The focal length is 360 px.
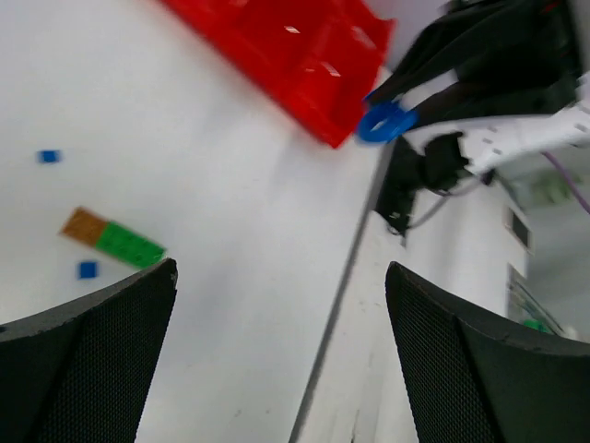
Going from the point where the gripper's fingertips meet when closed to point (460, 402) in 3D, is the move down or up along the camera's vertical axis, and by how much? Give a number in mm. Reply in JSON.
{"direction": "down", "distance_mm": 23}

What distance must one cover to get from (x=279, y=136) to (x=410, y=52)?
0.938 feet

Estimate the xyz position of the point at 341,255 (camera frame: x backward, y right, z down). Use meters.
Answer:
(-0.569, 0.075, 0.049)

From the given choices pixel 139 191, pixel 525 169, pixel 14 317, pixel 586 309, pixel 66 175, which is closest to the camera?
pixel 14 317

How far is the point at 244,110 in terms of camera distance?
51.4cm

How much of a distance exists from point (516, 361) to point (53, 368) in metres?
0.090

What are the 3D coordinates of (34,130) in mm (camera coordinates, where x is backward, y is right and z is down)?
(-349, -254, -91)

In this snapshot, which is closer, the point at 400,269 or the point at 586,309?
the point at 400,269

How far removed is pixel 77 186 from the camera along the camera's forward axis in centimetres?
36.2

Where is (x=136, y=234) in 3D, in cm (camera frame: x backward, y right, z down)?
(-37.2, -16.2, 1.1)

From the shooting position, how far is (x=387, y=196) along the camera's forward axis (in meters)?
0.660

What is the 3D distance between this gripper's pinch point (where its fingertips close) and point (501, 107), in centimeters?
20.1

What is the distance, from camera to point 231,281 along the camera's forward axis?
0.445 meters

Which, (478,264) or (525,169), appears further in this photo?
(525,169)

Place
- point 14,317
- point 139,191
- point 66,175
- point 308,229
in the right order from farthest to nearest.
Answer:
point 308,229, point 139,191, point 66,175, point 14,317

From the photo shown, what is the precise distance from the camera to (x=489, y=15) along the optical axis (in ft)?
0.729

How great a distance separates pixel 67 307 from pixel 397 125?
248 millimetres

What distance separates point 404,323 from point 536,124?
0.514 m

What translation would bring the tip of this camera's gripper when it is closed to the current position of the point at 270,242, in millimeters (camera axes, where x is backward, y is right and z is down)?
(-343, -26, 7)

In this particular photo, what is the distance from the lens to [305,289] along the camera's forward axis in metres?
0.512

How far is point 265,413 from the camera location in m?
0.434

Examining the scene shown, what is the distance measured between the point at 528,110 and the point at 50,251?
0.409m

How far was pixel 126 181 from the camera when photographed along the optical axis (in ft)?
1.289

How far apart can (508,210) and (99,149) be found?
100.5 centimetres

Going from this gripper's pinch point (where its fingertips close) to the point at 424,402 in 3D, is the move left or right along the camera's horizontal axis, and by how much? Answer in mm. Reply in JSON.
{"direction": "right", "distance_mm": 44}

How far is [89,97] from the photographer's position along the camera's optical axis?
38.7 centimetres

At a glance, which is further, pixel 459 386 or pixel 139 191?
pixel 139 191
